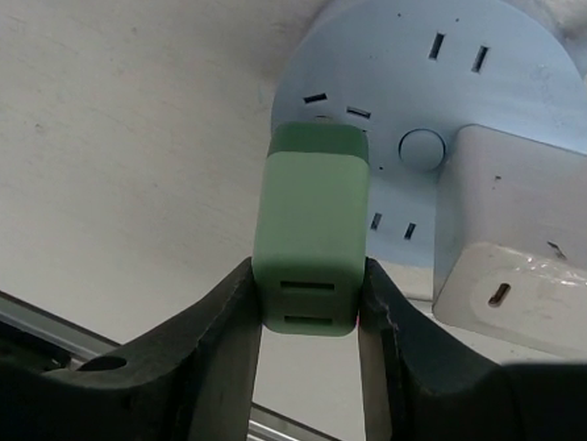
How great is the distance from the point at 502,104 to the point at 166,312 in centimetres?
21.7

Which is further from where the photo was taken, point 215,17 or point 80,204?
point 80,204

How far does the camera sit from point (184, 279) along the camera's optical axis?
274 mm

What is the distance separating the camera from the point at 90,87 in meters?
0.215

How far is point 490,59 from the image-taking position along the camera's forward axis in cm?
13.9

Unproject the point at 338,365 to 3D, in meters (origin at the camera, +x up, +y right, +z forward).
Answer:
(-0.080, 0.026, 0.286)

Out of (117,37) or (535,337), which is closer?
(535,337)

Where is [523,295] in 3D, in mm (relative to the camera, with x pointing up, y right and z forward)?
(-17, 54, 116)

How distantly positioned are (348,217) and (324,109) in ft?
0.178

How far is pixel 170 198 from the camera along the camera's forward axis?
0.794 feet

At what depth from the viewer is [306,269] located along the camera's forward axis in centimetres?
12.0

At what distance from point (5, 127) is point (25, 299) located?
0.125m

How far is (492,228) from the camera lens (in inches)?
4.50

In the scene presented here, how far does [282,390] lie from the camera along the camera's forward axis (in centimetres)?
31.5

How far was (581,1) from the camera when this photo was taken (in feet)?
0.489

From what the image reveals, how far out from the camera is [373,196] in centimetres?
17.8

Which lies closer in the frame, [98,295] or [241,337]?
[241,337]

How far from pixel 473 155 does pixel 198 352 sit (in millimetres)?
94

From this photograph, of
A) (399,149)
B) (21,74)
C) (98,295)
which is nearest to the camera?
(399,149)

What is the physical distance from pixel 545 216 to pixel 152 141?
16.3cm

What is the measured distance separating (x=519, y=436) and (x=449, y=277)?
82mm

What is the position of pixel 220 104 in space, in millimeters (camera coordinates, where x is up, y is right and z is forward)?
(46, -28, 205)

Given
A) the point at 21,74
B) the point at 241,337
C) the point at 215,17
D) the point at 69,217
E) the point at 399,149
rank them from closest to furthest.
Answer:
the point at 241,337 < the point at 399,149 < the point at 215,17 < the point at 21,74 < the point at 69,217
